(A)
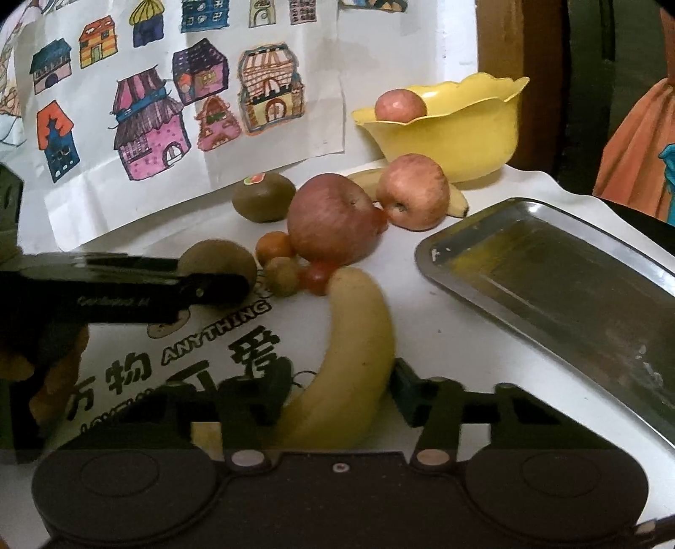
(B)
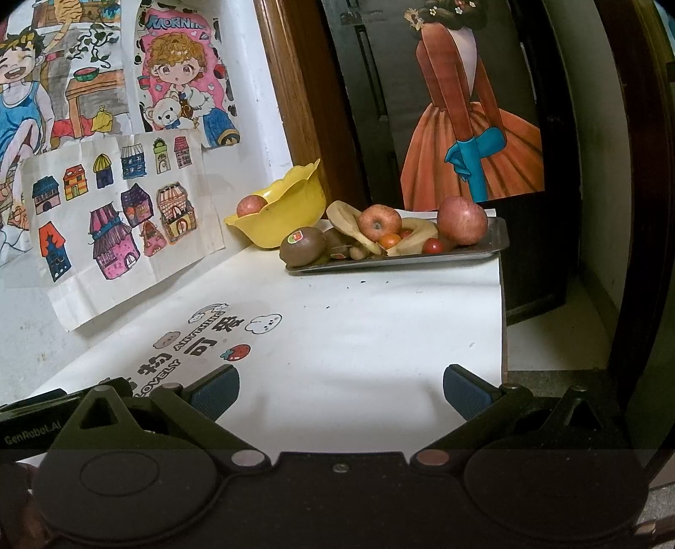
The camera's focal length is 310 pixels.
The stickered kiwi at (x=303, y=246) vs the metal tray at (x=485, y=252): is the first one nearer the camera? No.
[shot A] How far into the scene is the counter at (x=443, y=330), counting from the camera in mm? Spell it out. One hundred eighty-nine millimetres.
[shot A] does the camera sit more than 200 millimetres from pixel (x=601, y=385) No.
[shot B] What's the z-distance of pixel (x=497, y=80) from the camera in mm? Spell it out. Seven hundred ninety-eight millimetres.
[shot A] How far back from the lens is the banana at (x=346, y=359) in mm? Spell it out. One hundred twenty-eight millimetres.
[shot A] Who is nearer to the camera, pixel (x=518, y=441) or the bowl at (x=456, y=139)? Pixel (x=518, y=441).
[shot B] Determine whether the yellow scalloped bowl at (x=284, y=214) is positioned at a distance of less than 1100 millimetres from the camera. Yes.
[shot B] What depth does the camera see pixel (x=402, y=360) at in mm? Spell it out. Two hundred thirty millimetres.
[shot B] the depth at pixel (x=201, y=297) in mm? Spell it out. Four hundred forty-five millimetres.
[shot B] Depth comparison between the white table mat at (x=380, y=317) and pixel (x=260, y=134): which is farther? Pixel (x=260, y=134).
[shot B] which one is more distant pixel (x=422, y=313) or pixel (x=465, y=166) Pixel (x=465, y=166).
